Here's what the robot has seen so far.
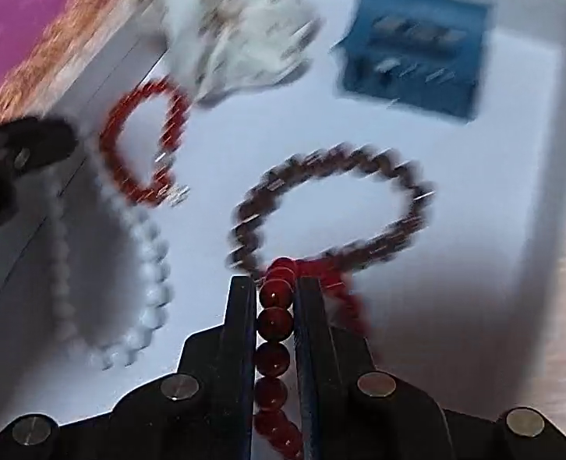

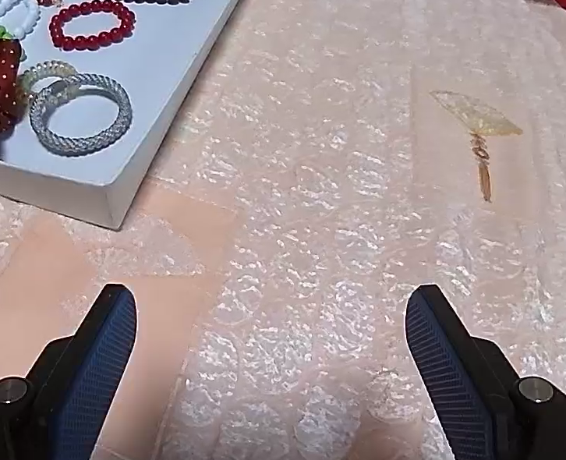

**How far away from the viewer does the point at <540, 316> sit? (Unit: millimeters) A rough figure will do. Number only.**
235

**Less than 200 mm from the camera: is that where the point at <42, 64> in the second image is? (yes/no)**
No.

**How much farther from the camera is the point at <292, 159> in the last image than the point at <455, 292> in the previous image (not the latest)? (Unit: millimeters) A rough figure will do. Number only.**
106

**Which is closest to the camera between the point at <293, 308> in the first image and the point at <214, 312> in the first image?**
point at <293, 308> in the first image

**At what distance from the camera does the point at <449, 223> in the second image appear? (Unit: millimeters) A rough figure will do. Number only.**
264

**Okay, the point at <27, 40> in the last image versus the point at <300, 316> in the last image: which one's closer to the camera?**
point at <300, 316> in the last image

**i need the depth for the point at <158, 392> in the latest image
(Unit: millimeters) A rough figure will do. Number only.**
186

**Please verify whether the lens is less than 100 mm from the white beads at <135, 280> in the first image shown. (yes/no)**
No.

